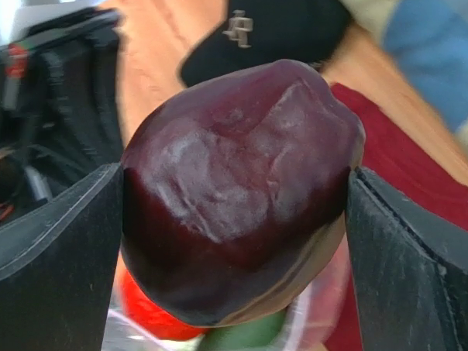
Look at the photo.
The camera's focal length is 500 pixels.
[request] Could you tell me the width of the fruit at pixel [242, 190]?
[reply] Width-wise, the fruit at pixel [242, 190] comes in at 7.8 centimetres.
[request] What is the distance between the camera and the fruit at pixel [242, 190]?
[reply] The estimated depth of the fruit at pixel [242, 190] from the camera is 12.8 centimetres.
